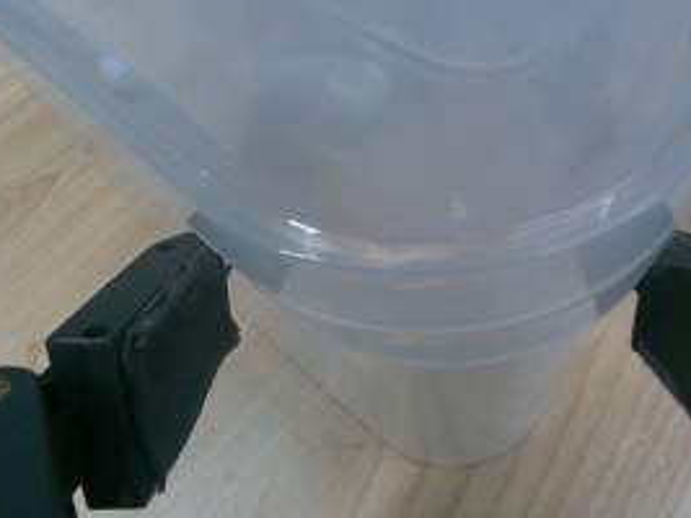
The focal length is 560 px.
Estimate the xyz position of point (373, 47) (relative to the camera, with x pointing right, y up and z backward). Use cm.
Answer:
(1.2, 8.3, -22.1)

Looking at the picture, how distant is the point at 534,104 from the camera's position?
7.94 inches

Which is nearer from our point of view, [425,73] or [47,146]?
[425,73]

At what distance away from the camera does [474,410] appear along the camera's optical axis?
144mm

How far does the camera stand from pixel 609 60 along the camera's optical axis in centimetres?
20.2

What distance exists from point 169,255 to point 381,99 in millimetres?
134

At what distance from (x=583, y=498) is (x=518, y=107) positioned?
0.134 meters

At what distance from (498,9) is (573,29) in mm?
31

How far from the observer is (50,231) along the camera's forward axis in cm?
22.1

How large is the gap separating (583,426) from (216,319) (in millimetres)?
106

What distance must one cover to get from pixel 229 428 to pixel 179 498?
22 millimetres

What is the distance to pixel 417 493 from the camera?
0.481 feet

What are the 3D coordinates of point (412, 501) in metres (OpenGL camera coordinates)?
(0.018, -0.064, -0.146)

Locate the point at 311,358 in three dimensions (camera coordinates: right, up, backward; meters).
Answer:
(-0.010, -0.031, -0.173)

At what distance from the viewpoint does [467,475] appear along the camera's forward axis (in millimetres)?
147

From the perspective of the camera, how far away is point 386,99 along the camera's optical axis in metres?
0.209

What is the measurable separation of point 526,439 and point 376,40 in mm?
159

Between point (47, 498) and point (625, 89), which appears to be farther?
point (625, 89)

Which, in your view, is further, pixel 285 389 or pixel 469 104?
pixel 469 104

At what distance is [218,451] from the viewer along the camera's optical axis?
163 mm

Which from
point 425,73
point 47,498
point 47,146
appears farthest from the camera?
point 47,146

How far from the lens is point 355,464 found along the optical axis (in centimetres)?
15.4

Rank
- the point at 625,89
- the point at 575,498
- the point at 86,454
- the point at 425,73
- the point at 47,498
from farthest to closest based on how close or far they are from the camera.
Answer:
the point at 425,73 → the point at 625,89 → the point at 575,498 → the point at 86,454 → the point at 47,498
